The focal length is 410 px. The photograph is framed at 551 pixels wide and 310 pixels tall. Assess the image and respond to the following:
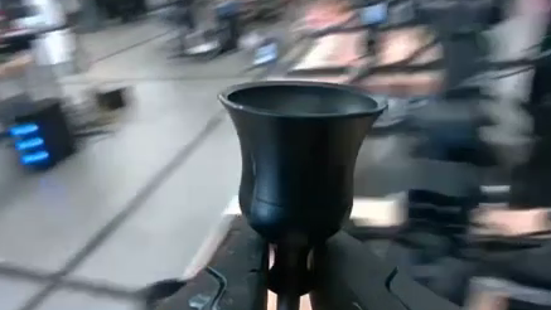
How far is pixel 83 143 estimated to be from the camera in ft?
12.621

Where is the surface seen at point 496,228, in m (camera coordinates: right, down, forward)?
(0.375, 0.126, 0.711)

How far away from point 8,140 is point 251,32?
3.159 metres

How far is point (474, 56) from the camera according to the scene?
50.2 cm

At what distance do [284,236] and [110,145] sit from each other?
3956 millimetres

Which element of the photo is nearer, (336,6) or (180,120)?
(336,6)

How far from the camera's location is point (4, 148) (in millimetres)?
3845

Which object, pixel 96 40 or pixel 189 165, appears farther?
pixel 96 40

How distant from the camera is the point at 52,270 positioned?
84.74 inches

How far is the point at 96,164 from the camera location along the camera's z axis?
11.077 ft

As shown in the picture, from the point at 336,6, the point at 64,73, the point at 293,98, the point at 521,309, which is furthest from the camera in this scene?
the point at 64,73

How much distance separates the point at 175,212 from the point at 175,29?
11.887 feet

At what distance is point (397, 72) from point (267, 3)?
3905mm

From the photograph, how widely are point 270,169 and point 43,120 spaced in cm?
384.8

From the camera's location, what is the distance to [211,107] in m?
4.435

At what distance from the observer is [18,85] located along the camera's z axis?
12.204ft

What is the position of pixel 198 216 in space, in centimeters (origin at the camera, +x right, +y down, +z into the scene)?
(-48.4, 38.4, 252.1)

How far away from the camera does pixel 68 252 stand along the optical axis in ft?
7.498

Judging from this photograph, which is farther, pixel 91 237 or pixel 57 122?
pixel 57 122

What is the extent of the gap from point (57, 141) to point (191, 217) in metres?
1.778

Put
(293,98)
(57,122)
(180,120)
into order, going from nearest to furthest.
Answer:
(293,98), (57,122), (180,120)

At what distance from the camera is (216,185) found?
2861 mm

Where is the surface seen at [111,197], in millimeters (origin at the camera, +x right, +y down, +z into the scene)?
(-1179, 304, 2851)
